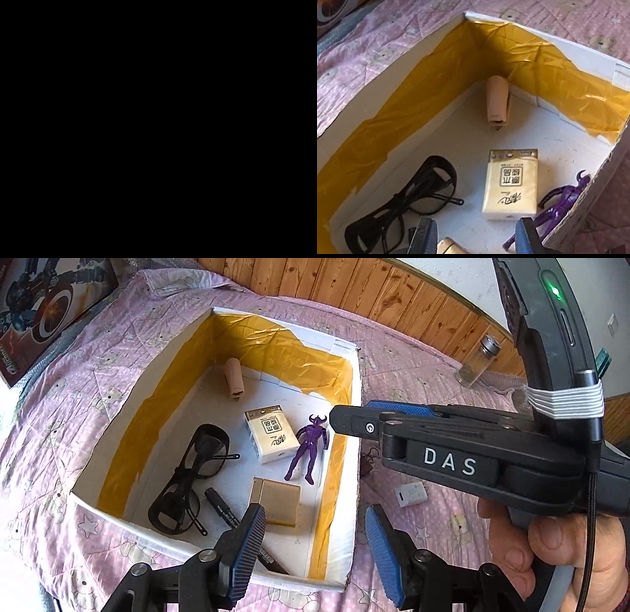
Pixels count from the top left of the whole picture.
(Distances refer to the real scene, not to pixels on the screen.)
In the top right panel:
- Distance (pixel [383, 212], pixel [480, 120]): 16.8 cm
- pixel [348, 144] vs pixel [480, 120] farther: pixel [480, 120]
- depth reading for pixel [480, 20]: 32.0 cm
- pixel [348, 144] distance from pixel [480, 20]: 20.3 cm
